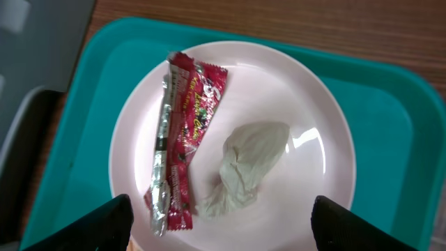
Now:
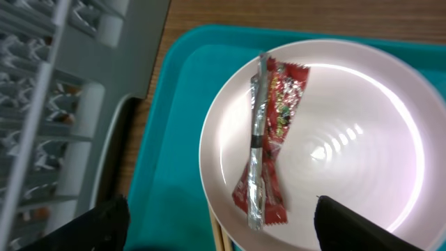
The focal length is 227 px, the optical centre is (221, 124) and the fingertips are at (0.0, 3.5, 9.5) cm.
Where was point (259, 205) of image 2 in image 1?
[162, 210]
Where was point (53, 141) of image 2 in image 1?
out of view
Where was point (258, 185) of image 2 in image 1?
[162, 189]
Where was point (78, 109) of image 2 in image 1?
out of view
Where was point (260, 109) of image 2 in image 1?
[166, 110]
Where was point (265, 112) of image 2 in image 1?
[173, 114]
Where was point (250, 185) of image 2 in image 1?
[152, 189]
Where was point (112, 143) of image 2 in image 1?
[18, 140]
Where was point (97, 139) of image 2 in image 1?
out of view
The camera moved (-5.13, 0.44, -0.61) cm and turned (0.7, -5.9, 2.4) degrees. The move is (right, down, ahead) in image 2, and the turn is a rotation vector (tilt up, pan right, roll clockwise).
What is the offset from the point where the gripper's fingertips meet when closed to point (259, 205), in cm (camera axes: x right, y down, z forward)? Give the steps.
Match in image 1: (162, 210)
Lens distortion: small
With the camera's turn undone = (162, 210) rotated by (-0.7, 5.9, -2.4) degrees = (190, 213)
Parallax in x = 190 - 259 = -69 px
Pixels from centre = 190 - 221 = -31 px
Depth = (focal length × move right - pixels from centre × move ahead) / parallax = (227 × (-5.13) - (-31) × (-0.61)) / (-69) = (-1164.51 - 18.91) / (-69) = -1183.42 / (-69) = 17.2 cm
Right of the camera = (x - centre x) × depth / focal length = (259 - 221) × 17.2 / 227 = 2.9 cm
Down from the camera = (y - centre y) × depth / focal length = (205 - 124) × 17.2 / 227 = 6.1 cm
Offset = (right, down, depth) - fingertips = (2.9, 6.1, 17.2) - (0.0, 3.5, 9.5) = (2.9, 2.6, 7.7) cm
Would the fingertips close on that exact spot? no
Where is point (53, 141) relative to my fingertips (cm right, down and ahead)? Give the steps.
Match in image 1: out of view, so can't triangulate
Estimated depth ≈ 17.9 cm
Right of the camera ≈ -13.4 cm
Down from the camera ≈ 1.3 cm
Offset = (right, down, depth) - fingertips = (-13.4, 1.3, 17.9) - (0.0, 3.5, 9.5) = (-13.4, -2.2, 8.4) cm
Would the fingertips close on that exact spot? no
